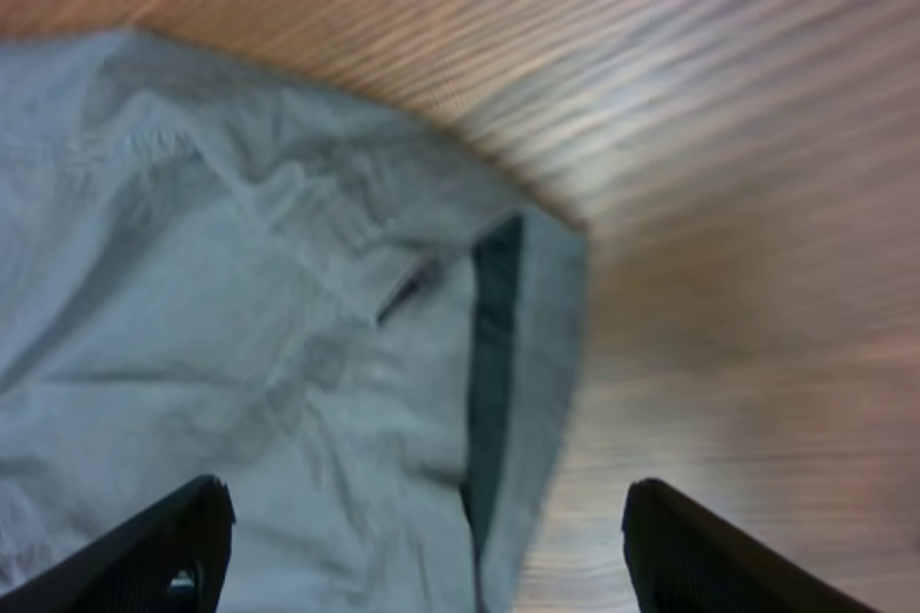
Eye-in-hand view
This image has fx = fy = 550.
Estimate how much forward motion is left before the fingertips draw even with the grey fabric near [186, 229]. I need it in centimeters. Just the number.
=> 18.4
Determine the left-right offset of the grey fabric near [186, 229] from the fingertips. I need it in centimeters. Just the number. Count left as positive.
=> 11.7
